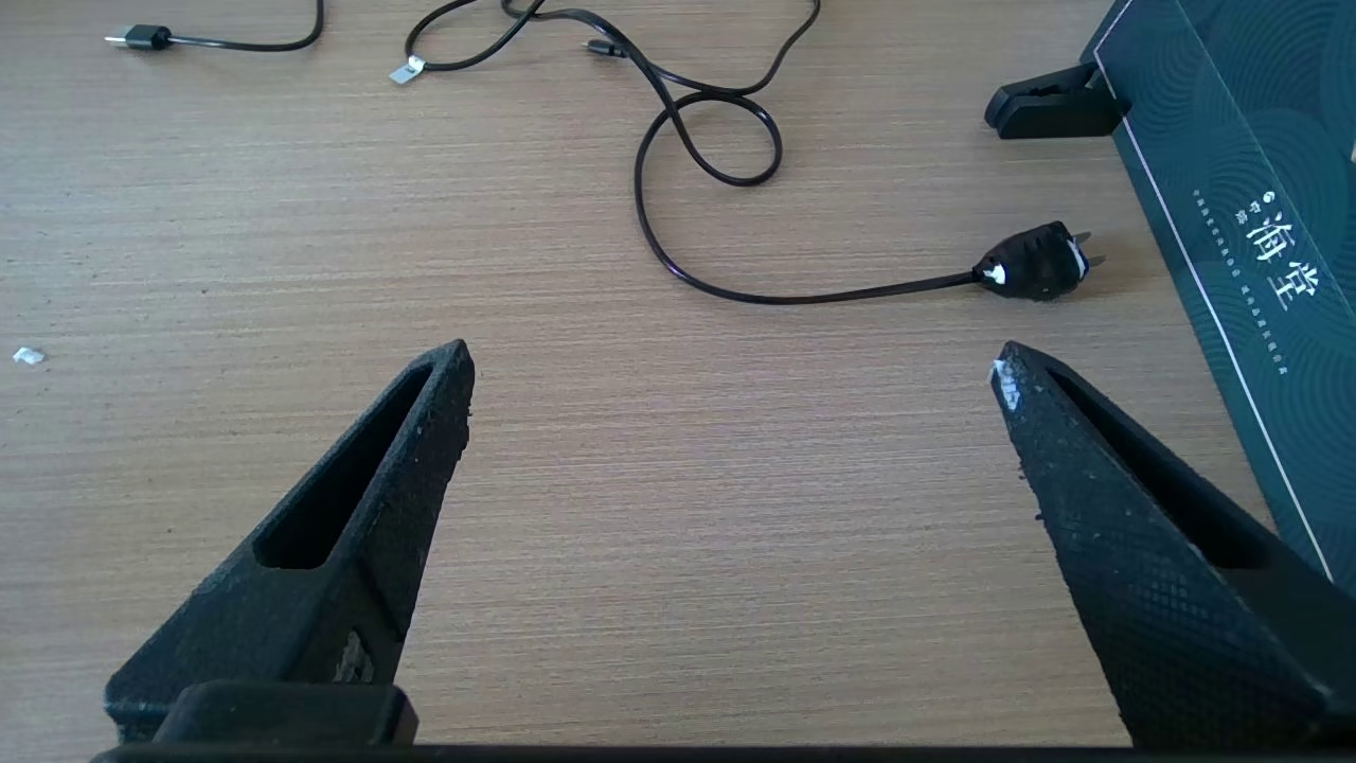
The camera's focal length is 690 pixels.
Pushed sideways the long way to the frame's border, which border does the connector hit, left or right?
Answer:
Right.
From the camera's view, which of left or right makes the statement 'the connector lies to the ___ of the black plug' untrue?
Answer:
Right.
